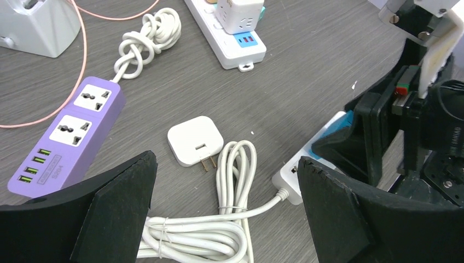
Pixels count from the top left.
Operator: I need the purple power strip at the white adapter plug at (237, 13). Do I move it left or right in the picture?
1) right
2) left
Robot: 1)
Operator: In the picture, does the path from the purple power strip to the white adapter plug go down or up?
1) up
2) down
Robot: 1)
